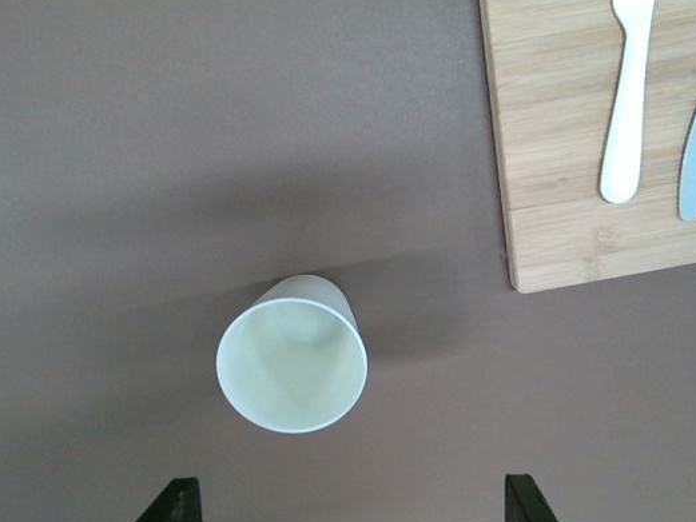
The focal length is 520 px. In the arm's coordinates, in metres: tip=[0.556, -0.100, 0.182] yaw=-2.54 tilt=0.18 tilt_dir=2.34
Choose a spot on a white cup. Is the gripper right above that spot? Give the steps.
White cup: at (293, 361)
Going straight down, the gripper lands at: (357, 335)
Offset right in the image ≈ -0.041 m
Offset up in the image ≈ -0.029 m
Image right, in the arm's axes = (cos(yaw), sin(yaw)) = (cos(-2.54), sin(-2.54)) = (-0.824, -0.566)
Image up, in the arm's axes = (-sin(yaw), cos(yaw)) = (0.566, -0.824)
Move = offset right × image right + offset up × image up = -0.041 × (-0.824, -0.566) + (-0.029) × (0.566, -0.824) = (0.017, 0.047) m
Goal = tip + move = (0.556, -0.100) + (0.017, 0.047) = (0.573, -0.053) m
Distance to move = √(0.017² + 0.047²) = 0.050 m
Lined up (within 0.02 m)? 0.050 ≥ 0.02, so no
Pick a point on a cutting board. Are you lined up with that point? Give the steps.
Cutting board: at (553, 36)
Going straight down, the gripper lands at: (357, 335)
Offset right in the image ≈ 0.111 m
Offset up in the image ≈ 0.159 m
Image right, in the arm's axes = (cos(yaw), sin(yaw)) = (cos(-2.54), sin(-2.54)) = (-0.824, -0.566)
Image up, in the arm's axes = (-sin(yaw), cos(yaw)) = (0.566, -0.824)
Move = offset right × image right + offset up × image up = 0.111 × (-0.824, -0.566) + 0.159 × (0.566, -0.824) = (-0.001, -0.194) m
Goal = tip + move = (0.556, -0.100) + (-0.001, -0.194) = (0.555, -0.294) m
Distance to move = √((-0.001)² + (-0.194)²) = 0.194 m
Lined up (within 0.02 m)? 0.194 ≥ 0.02, so no
